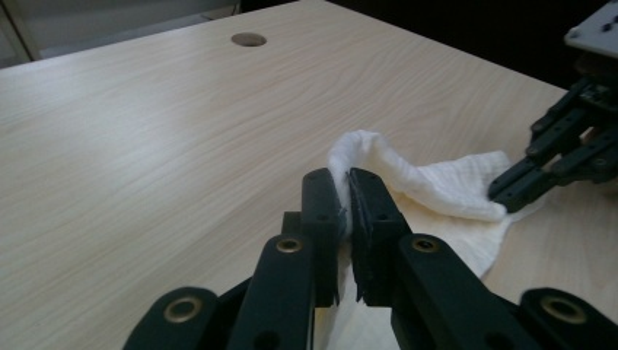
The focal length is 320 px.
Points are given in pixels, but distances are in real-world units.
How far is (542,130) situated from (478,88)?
7.32 inches

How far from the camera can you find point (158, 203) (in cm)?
22.6

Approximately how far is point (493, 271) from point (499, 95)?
0.914 ft

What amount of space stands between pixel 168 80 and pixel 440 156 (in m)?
0.295

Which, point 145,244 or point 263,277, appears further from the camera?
point 145,244

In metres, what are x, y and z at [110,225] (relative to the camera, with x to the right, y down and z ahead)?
(-0.132, 0.033, 0.209)

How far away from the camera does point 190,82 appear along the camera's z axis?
347 mm

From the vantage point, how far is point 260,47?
1.406 ft

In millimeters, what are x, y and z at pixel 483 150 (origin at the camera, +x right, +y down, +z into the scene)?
(174, -24, 315)

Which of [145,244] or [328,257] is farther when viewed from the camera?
[145,244]

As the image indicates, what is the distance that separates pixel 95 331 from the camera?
0.164 m

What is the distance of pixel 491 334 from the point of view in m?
0.047

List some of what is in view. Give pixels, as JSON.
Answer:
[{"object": "cloth", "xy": [416, 178]}]

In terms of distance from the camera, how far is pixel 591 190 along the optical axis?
0.946 ft

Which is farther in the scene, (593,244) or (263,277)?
(593,244)

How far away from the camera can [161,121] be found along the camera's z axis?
0.292 m

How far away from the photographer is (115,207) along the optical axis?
0.219 m

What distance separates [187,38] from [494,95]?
41.0cm
